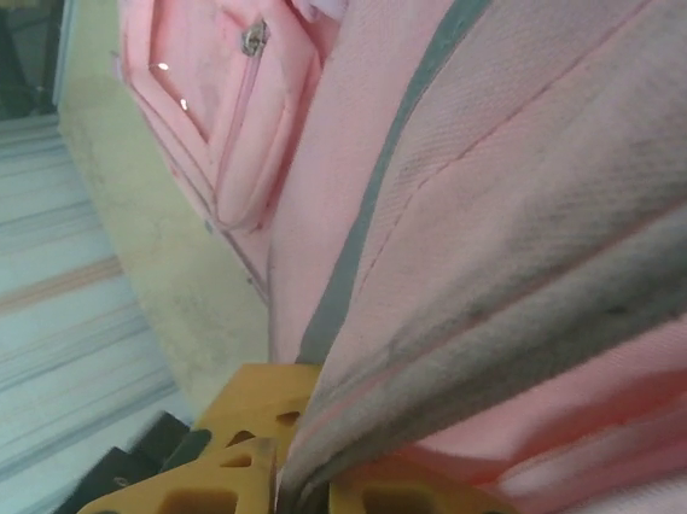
### gripper has to go right for the metal zip slider?
no

### Compute the distance along the gripper's forward axis from the finger tips to the metal zip slider. Use inches. Just the number.
5.9

